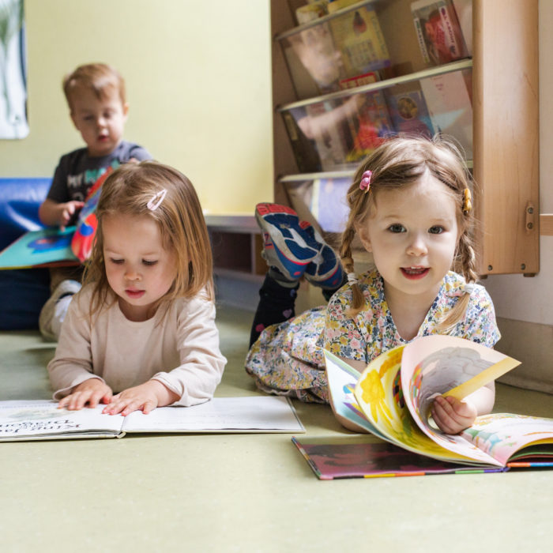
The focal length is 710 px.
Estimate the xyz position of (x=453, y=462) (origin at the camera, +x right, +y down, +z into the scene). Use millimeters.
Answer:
(246, 259, 982)

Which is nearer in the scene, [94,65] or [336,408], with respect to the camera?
[336,408]

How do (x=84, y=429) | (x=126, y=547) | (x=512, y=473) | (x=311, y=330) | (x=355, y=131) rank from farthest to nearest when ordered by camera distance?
(x=355, y=131)
(x=311, y=330)
(x=84, y=429)
(x=512, y=473)
(x=126, y=547)

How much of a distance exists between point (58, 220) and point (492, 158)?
1.76m

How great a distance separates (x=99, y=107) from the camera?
2.75 meters

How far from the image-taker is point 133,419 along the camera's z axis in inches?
48.1

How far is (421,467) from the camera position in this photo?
38.4 inches

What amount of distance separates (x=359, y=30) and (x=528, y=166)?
2.46 ft

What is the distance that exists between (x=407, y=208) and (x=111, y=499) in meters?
0.66

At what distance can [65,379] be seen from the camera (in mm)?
1401

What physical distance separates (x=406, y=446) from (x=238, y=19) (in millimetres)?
3110

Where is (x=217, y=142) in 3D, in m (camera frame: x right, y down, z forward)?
(-0.31, -0.70, 3.67)

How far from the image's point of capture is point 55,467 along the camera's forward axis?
1027mm

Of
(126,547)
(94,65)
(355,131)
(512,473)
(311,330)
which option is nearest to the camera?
(126,547)

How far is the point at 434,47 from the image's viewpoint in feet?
5.60

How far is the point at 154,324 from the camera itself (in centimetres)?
148

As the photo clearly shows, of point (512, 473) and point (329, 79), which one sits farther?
point (329, 79)

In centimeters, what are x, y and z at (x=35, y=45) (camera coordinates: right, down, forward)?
(-114, -109, 333)

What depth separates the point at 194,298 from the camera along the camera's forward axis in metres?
1.47

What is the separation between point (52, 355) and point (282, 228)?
0.86 metres

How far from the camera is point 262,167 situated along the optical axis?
375 cm

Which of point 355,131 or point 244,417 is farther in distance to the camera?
point 355,131

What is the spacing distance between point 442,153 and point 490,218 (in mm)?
300
